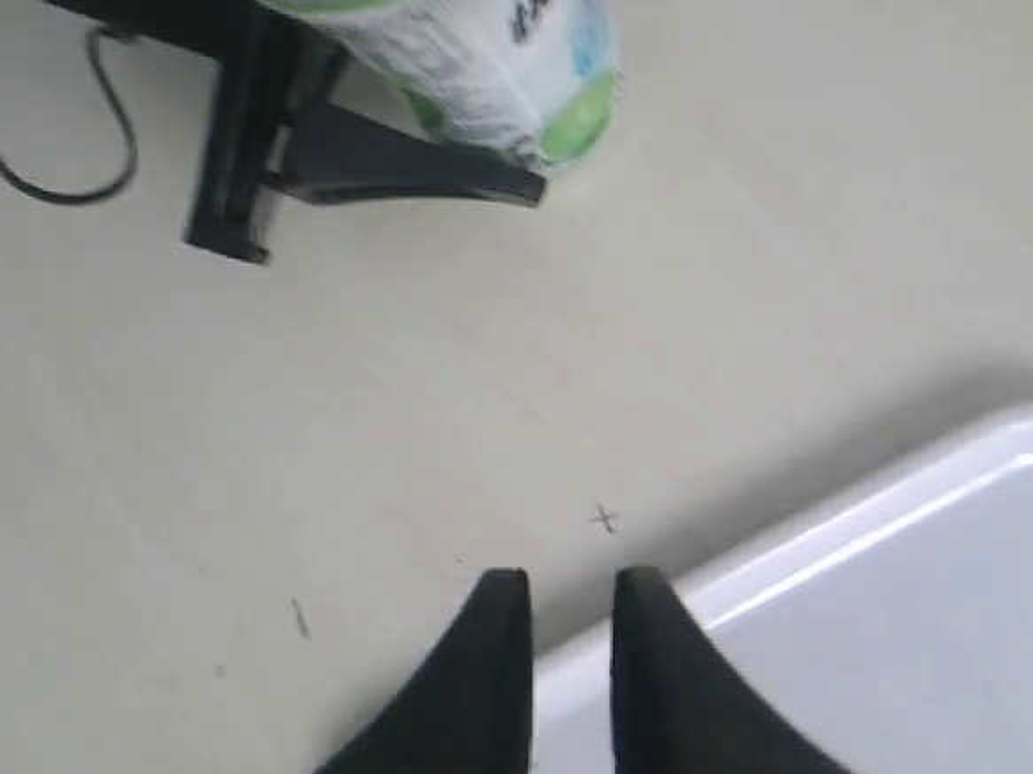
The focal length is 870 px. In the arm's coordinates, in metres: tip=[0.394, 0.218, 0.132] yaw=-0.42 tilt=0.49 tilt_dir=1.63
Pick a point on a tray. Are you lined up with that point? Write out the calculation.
Tray: pixel (920, 622)
Spot straight below the gripper: (681, 541)
Error right in the picture ≈ 0.069 m
Error up in the picture ≈ -0.020 m
Picture right, in the arm's axes = (cos(yaw), sin(yaw)) = (cos(-0.42), sin(-0.42)) = (0.913, -0.408)
Picture up, in the arm's axes = (-sin(yaw), cos(yaw)) = (0.408, 0.913)
Move = error right × picture right + error up × picture up = 0.069 × (0.913, -0.408) + (-0.020) × (0.408, 0.913) = (0.055, -0.046) m
New position = tip + move = (0.394, 0.218) + (0.055, -0.046) = (0.449, 0.172) m
Distance to move = √(0.055² + (-0.046)²) = 0.072 m
Lined up (within 0.02 m)? 0.072 ≥ 0.02, so no
